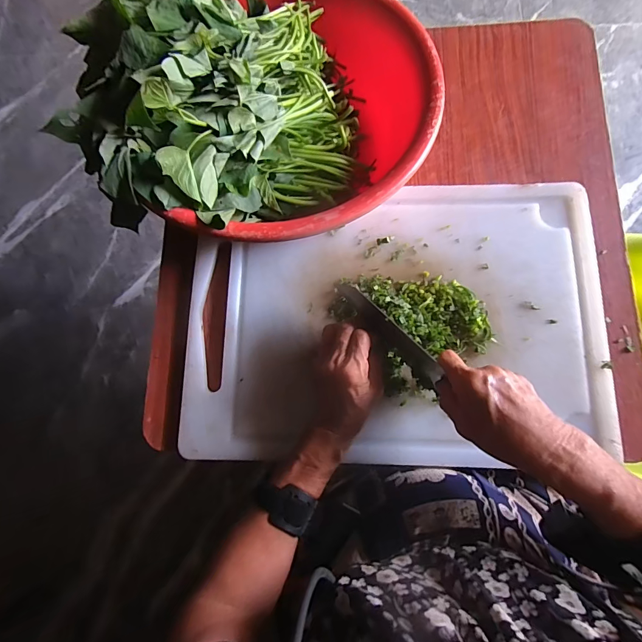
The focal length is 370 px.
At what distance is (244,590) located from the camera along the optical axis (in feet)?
1.05

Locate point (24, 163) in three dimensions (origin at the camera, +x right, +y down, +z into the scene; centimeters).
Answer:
(-79.3, -42.3, 96.6)

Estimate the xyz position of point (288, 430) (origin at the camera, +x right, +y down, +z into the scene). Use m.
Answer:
(-0.036, 0.118, 0.414)

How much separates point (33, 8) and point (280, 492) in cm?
149.0

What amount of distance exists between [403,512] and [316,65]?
468 millimetres

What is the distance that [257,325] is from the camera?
44.8 cm

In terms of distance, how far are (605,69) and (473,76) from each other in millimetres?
860

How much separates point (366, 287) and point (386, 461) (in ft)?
0.64

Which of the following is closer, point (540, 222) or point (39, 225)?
point (540, 222)

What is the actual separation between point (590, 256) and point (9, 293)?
45.45 inches

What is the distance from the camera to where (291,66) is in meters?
0.37

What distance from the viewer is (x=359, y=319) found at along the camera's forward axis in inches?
16.65

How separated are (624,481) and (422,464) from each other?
0.596ft

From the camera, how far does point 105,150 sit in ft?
1.10

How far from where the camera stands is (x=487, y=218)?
45.3 cm

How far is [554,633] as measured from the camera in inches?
9.29

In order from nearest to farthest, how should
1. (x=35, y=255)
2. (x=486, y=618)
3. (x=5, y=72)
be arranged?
1. (x=486, y=618)
2. (x=35, y=255)
3. (x=5, y=72)

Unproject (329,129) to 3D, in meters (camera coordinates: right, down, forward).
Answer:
(0.009, -0.218, 0.411)

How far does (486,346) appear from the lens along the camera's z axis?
0.43m

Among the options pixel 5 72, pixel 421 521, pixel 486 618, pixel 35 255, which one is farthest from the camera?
pixel 5 72

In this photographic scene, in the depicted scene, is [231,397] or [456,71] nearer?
[231,397]

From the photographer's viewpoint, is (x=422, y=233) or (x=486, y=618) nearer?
(x=486, y=618)

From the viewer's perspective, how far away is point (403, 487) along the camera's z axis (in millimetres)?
387
